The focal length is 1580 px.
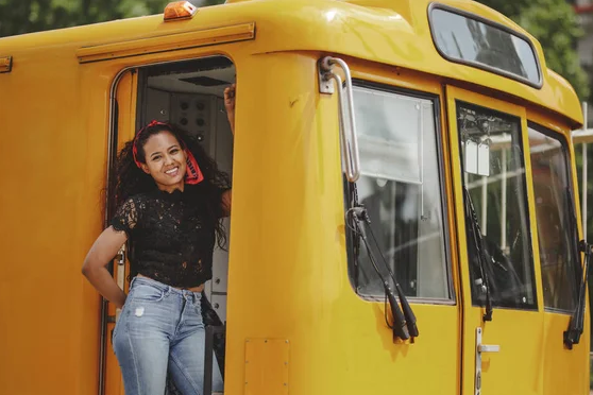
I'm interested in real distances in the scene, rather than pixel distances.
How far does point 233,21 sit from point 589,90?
103ft

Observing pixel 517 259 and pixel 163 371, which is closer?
pixel 163 371

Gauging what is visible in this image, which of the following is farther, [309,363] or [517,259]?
[517,259]

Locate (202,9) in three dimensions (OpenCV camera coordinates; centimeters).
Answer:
(-43, -86, 720)

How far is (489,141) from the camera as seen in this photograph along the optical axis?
25.8 feet

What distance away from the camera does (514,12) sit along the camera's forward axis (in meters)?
31.1

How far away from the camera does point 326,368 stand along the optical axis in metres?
6.49

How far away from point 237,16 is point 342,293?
1325 millimetres

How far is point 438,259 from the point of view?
23.9ft

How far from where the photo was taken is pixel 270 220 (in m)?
6.62

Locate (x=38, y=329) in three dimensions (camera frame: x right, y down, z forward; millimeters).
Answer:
(-1241, 637, 7601)

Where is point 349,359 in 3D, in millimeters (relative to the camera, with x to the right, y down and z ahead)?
(219, 675, 6572)

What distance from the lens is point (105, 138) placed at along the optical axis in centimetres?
750

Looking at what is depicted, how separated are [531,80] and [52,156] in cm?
252

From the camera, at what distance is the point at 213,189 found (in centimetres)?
745

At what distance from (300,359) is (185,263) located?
2.67 ft

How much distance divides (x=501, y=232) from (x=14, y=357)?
2.70 metres

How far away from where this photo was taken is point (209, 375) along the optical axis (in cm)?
679

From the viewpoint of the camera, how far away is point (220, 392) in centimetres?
710

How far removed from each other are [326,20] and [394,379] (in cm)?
157

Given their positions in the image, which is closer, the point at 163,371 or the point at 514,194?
the point at 163,371
